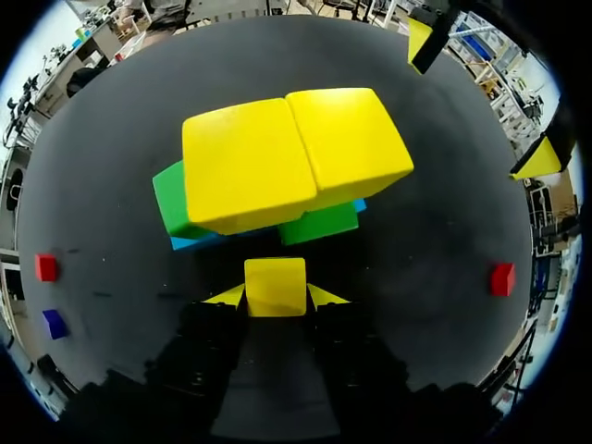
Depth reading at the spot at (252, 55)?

0.164 meters

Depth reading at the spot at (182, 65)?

0.163 meters

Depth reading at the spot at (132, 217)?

0.128 meters

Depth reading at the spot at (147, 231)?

0.126 meters

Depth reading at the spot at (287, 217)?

0.060 meters

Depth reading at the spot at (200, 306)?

0.072 meters

